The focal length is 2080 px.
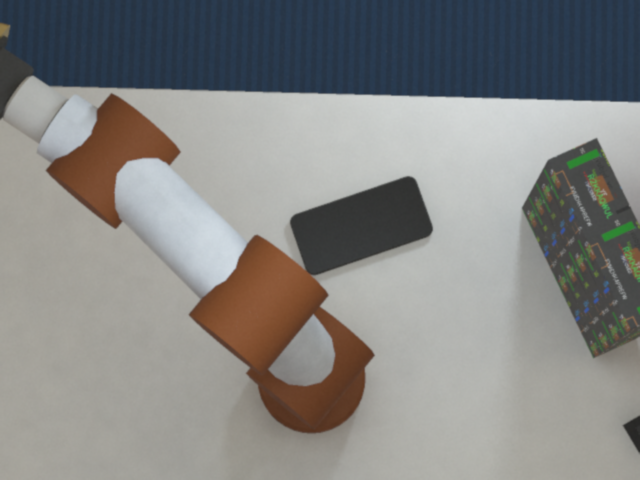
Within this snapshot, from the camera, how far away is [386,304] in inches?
96.45

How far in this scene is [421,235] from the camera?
96.62 inches

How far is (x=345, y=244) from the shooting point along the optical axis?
8.047ft

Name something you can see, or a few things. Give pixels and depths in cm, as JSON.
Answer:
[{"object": "phone", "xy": [361, 225], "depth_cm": 245.6}]

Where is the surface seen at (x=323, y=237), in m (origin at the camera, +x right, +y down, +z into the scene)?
(0.004, -0.003, 2.454)

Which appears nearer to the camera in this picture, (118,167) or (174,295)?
(118,167)

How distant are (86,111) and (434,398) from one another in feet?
1.90

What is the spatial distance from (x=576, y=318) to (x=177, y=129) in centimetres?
52.2

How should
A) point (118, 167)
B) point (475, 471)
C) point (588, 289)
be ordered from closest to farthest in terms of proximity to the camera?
point (118, 167)
point (588, 289)
point (475, 471)

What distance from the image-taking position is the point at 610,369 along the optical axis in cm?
243.7

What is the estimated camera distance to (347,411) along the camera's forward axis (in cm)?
239.5

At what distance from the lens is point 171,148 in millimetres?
2126

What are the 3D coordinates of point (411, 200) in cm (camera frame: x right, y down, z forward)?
(10.8, -4.7, 246.1)

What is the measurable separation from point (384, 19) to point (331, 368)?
113.2 cm

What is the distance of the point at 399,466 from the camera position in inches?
95.29

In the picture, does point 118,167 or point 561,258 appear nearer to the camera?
point 118,167

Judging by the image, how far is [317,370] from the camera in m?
2.18

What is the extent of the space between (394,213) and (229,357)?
258 mm
